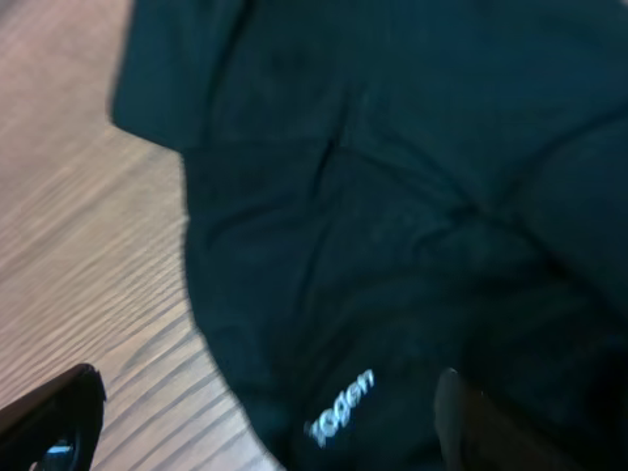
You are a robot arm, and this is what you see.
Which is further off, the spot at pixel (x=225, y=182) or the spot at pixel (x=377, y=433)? the spot at pixel (x=225, y=182)
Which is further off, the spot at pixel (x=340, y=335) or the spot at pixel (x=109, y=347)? the spot at pixel (x=109, y=347)
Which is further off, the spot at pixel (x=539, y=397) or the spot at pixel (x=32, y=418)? the spot at pixel (x=539, y=397)
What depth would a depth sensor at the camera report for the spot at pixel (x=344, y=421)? 15.9 centimeters
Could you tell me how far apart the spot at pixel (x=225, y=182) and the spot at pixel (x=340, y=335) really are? 8.1 centimeters
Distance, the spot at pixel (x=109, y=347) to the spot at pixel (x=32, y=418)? 16.4 centimeters
